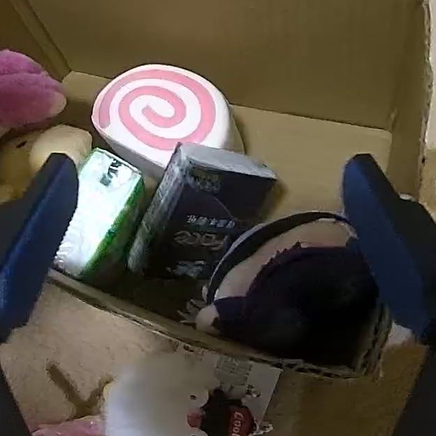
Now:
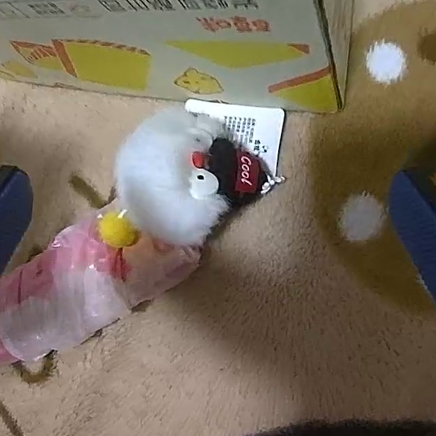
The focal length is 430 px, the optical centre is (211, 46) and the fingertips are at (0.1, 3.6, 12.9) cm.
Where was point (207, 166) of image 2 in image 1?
[200, 424]
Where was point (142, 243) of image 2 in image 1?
out of view
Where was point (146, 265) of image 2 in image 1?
out of view
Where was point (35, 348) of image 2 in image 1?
out of view
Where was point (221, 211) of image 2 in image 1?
out of view
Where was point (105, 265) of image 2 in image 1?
out of view
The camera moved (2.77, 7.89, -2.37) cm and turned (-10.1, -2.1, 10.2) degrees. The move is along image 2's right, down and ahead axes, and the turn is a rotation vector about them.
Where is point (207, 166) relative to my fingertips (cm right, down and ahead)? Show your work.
Match in image 1: (200, 424)
Lens distortion: too large to triangulate
Depth ~ 17.1 cm
Right of the camera = (x - centre x) * depth / focal length = (207 - 211) * 17.1 / 430 = -0.2 cm
Down from the camera = (y - centre y) * depth / focal length = (166 - 46) * 17.1 / 430 = 4.8 cm
From the fingertips = (right, down, depth) - fingertips = (-0.2, 4.8, 17.1) - (0.1, 3.6, 12.9) = (-0.3, 1.2, 4.2) cm
Is that point where the fingertips would close? no
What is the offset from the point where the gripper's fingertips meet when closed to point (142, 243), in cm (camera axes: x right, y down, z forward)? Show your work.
Match in image 1: out of view, so can't triangulate
Depth ~ 17.0 cm
Right of the camera ~ -3.0 cm
Down from the camera ~ 8.5 cm
From the fingertips = (right, down, depth) - fingertips = (-3.0, 8.5, 17.0) - (0.1, 3.6, 12.9) = (-3.1, 4.9, 4.1) cm
Is that point where the fingertips would close? no
